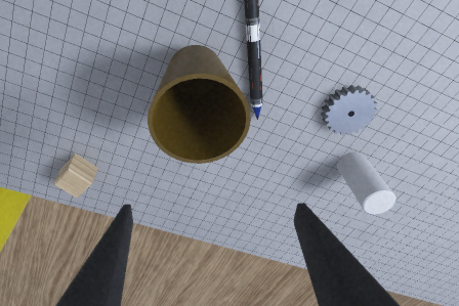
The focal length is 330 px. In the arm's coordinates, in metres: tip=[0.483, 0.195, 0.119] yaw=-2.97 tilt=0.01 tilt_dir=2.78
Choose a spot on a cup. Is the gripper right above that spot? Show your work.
Cup: pixel (198, 108)
Where the gripper would land: (198, 63)
Error right in the picture: about 0.000 m
Error up in the picture: about -0.031 m
Picture right, in the arm's axes = (cos(yaw), sin(yaw)) = (cos(-2.97), sin(-2.97)) = (-0.985, -0.171)
Picture up, in the arm's axes = (-sin(yaw), cos(yaw)) = (0.171, -0.985)
Move = error right * picture right + error up * picture up = 0.000 * (-0.985, -0.171) + (-0.031) * (0.171, -0.985) = (-0.005, 0.031) m
New position = tip + move = (0.483, 0.195) + (-0.005, 0.031) = (0.478, 0.226) m
Length of the move = sqrt((-0.005)^2 + 0.031^2) = 0.031 m
Lined up (within 0.02 m)? 0.031 >= 0.02, so no
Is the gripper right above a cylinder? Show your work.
Cylinder: pixel (366, 183)
Where the gripper would land: (198, 63)
Error right in the picture: about 0.150 m
Error up in the picture: about -0.097 m
Picture right, in the arm's axes = (cos(yaw), sin(yaw)) = (cos(-2.97), sin(-2.97)) = (-0.985, -0.171)
Picture up, in the arm's axes = (-sin(yaw), cos(yaw)) = (0.171, -0.985)
Move = error right * picture right + error up * picture up = 0.150 * (-0.985, -0.171) + (-0.097) * (0.171, -0.985) = (-0.164, 0.070) m
New position = tip + move = (0.483, 0.195) + (-0.164, 0.070) = (0.319, 0.265) m
Length of the move = sqrt((-0.164)^2 + 0.070^2) = 0.178 m
Lined up (within 0.02 m)? 0.178 >= 0.02, so no
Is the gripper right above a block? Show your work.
Block: pixel (76, 176)
Where the gripper would land: (198, 63)
Error right in the picture: about -0.114 m
Error up in the picture: about -0.101 m
Picture right, in the arm's axes = (cos(yaw), sin(yaw)) = (cos(-2.97), sin(-2.97)) = (-0.985, -0.171)
Picture up, in the arm's axes = (-sin(yaw), cos(yaw)) = (0.171, -0.985)
Move = error right * picture right + error up * picture up = -0.114 * (-0.985, -0.171) + (-0.101) * (0.171, -0.985) = (0.095, 0.119) m
New position = tip + move = (0.483, 0.195) + (0.095, 0.119) = (0.578, 0.314) m
Length of the move = sqrt(0.095^2 + 0.119^2) = 0.152 m
Lined up (within 0.02 m)? 0.152 >= 0.02, so no
